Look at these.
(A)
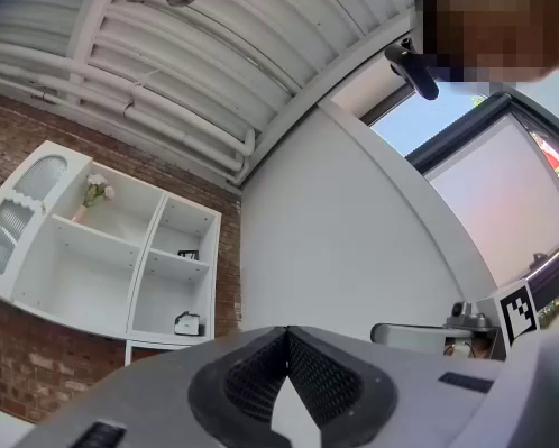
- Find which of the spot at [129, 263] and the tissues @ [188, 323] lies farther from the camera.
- The spot at [129, 263]
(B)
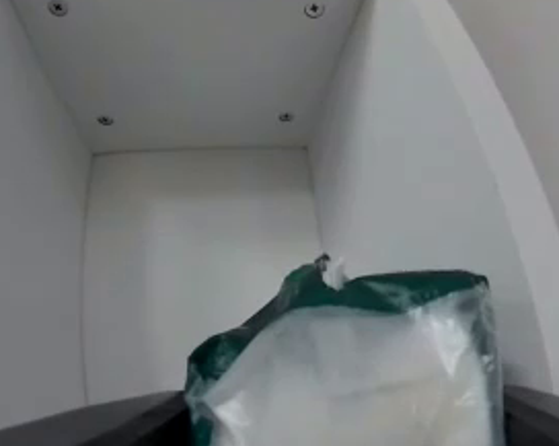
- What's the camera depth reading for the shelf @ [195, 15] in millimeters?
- 211 mm
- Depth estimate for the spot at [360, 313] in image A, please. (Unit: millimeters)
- 497 mm
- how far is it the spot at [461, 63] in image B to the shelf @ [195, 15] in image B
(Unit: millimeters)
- 189 mm
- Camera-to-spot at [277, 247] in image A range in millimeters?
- 968 mm
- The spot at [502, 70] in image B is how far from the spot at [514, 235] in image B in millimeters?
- 502 mm
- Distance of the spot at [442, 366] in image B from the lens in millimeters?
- 55 mm
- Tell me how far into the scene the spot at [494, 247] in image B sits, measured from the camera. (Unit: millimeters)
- 108 mm
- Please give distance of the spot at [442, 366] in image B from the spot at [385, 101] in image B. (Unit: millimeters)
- 177 mm
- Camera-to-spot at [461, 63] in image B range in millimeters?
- 131 mm
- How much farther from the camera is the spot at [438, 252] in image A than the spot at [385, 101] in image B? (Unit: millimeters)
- 197 mm
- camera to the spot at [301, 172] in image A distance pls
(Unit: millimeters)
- 1091 mm
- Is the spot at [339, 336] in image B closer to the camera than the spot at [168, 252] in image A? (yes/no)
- Yes
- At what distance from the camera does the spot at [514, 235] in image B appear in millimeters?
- 99 mm
